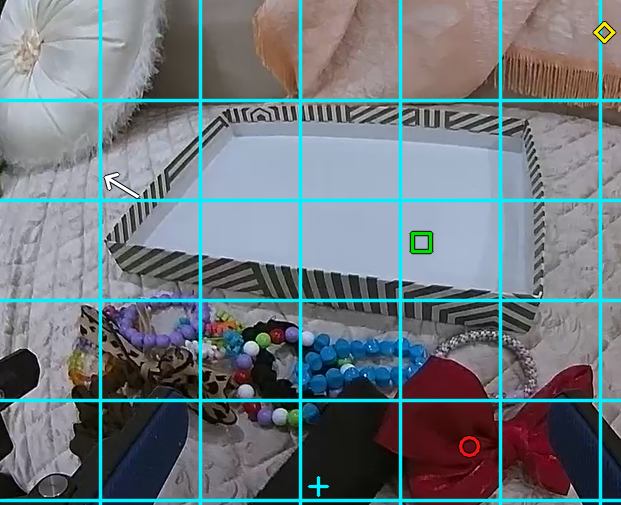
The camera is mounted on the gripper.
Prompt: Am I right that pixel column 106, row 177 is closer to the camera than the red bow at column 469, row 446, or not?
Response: no

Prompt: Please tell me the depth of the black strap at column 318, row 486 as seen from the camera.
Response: Roughly 16.8 centimetres from the viewpoint.

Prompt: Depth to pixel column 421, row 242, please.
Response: 31.9 centimetres.

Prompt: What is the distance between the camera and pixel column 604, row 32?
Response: About 35.0 centimetres from the camera.

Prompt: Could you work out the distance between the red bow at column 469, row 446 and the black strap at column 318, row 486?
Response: I get 7.0 centimetres.

